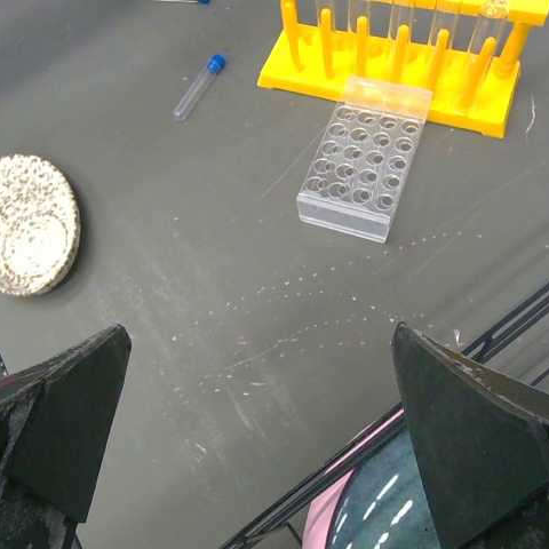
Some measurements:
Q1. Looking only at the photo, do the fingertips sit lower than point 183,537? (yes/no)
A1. No

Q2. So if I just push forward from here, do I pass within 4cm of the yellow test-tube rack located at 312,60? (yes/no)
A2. No

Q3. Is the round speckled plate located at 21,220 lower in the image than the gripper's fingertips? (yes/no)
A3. No

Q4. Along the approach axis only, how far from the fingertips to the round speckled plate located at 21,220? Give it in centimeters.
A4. 23.8cm

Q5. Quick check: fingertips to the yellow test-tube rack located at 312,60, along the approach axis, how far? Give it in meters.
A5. 0.363m

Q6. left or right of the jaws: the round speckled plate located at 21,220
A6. Left

